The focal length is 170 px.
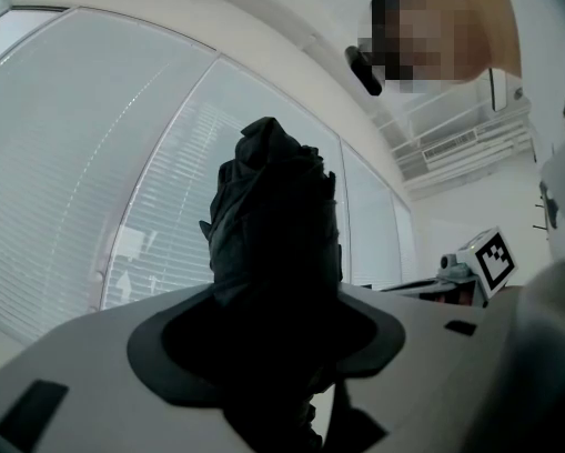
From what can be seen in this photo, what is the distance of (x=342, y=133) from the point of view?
1.397m

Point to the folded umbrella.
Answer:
[275,224]

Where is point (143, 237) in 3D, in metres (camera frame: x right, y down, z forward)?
(-0.395, 0.040, 0.393)

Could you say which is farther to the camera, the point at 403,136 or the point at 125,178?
the point at 403,136

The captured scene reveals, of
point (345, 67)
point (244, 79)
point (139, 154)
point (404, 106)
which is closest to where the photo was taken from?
point (139, 154)

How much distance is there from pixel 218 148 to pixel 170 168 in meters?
0.211

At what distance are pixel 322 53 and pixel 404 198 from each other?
8.419ft

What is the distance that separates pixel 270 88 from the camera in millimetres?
888

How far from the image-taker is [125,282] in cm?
34.2

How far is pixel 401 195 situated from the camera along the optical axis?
2412 millimetres

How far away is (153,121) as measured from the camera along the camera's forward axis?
433mm

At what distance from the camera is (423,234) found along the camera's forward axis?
8.831ft

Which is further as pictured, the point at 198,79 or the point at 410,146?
the point at 410,146

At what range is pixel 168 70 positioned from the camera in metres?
0.465

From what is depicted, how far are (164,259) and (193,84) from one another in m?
0.764

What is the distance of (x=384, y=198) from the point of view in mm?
1754

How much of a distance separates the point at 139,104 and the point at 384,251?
75.36 inches

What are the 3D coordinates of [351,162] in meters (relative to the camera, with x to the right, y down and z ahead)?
(0.609, -0.545, 1.348)
